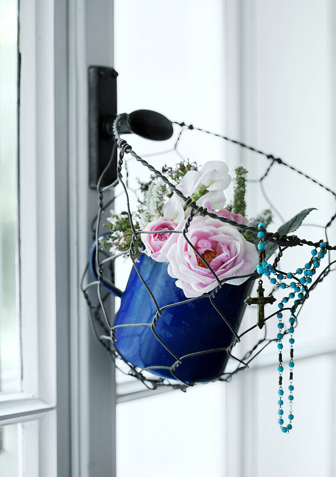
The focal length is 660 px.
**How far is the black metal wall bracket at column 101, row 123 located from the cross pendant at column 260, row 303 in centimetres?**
Around 29 centimeters

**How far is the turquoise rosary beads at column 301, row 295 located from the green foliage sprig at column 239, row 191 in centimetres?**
Around 12 centimeters

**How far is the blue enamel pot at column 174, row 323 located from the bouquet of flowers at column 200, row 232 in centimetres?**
Around 9 centimeters

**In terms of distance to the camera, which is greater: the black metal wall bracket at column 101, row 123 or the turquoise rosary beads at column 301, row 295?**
The black metal wall bracket

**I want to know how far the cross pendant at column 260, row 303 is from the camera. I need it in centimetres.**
Around 52 centimeters

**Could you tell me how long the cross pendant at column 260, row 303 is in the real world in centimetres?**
Around 4 centimeters

